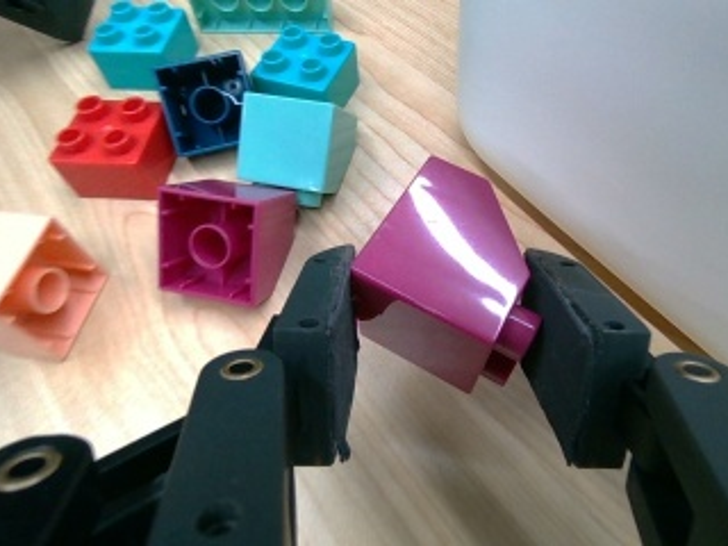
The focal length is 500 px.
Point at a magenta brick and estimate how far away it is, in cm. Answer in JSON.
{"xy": [444, 274], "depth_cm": 9.3}
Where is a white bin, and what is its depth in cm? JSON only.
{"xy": [692, 171], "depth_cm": 10.4}
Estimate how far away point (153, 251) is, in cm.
16.8
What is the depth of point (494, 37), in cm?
13.3
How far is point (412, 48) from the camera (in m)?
0.224
